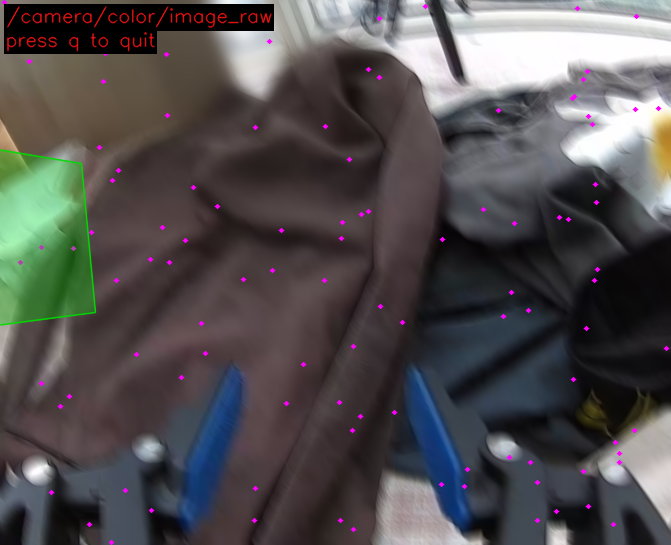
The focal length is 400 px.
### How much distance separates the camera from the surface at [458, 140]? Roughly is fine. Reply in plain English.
The camera is 12 inches from the surface at [458, 140].

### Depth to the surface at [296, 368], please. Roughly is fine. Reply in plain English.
Around 10 inches.

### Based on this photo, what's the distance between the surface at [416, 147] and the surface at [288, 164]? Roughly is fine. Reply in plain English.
Around 5 inches.

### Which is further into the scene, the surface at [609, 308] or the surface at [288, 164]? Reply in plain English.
I think the surface at [288, 164].

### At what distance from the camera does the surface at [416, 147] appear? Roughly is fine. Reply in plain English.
It's about 11 inches away.

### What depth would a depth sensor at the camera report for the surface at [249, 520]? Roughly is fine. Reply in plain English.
The depth is 8 inches.

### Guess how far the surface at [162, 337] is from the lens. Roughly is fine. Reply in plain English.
The camera is 12 inches from the surface at [162, 337].

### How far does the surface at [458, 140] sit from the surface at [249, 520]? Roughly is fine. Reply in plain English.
I'd say 13 inches.

